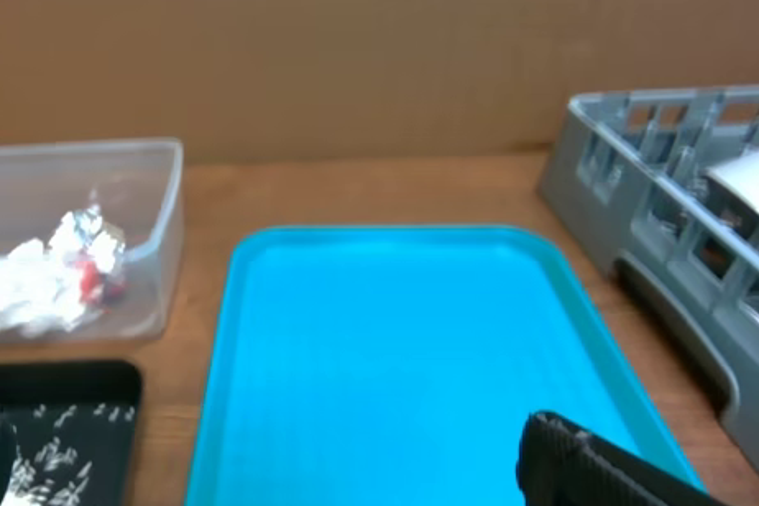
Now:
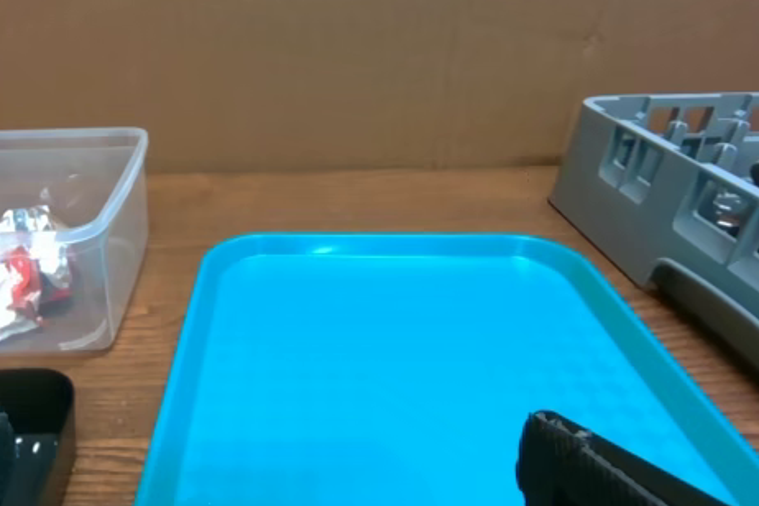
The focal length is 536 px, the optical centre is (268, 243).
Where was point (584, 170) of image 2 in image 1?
[564, 166]
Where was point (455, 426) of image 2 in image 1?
[434, 397]
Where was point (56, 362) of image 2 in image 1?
[121, 348]
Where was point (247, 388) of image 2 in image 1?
[271, 367]
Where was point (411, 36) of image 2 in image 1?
[414, 39]
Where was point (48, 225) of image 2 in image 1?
[102, 227]
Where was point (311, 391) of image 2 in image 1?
[322, 369]
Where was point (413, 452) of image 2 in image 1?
[400, 418]
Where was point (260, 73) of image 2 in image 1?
[276, 74]
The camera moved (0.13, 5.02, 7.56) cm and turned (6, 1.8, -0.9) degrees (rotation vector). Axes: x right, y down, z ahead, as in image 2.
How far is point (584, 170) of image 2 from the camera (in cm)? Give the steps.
Same point in image 1: (564, 166)
Lens distortion: small
Without the rotation = (564, 166) rotated by (-6, -1.8, 0.9) degrees = (541, 228)
Parallax in y = 228 − 170 = 58 px
Pixels from centre = 228 − 243 = -15 px
Depth = (focal length × move down − pixels from centre × move ahead) ÷ parallax = (536 × 5.02 − (-15) × 7.56) ÷ 58 = (2690.72 − (-113.4)) ÷ 58 = 2804.12 ÷ 58 = 48.3 cm
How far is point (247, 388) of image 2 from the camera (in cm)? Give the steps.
Same point in image 1: (271, 367)
Lens distortion: small
Without the rotation = (271, 367) rotated by (-6, -1.8, 0.9) degrees = (252, 428)
Parallax in y = 428 − 388 = 40 px
Pixels from centre = 428 − 243 = 185 px
Depth = (focal length × move down − pixels from centre × move ahead) ÷ parallax = (536 × 5.02 − 185 × 7.56) ÷ 40 = (2690.72 − 1398.6) ÷ 40 = 1292.12 ÷ 40 = 32.3 cm
